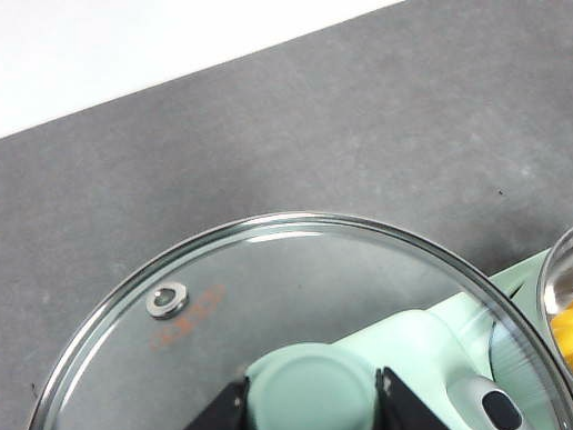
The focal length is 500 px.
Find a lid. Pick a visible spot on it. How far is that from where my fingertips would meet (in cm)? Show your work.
Where the fingertips would meet: pixel (317, 388), depth ≈ 12.3 cm
Lid: pixel (284, 321), depth ≈ 17.0 cm
Forward = object depth − fingertip depth = 17.0 − 12.3 = 4.7 cm
Right of the fingertips ≈ -1.1 cm
Down from the fingertips ≈ -1.1 cm
Distance = √(forward² + right² + down²) = √(4.7² + (-1.1)² + (-1.1)²) = 5.0 cm
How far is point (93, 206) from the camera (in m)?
0.488
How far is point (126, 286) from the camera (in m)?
0.169
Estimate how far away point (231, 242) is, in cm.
18.1
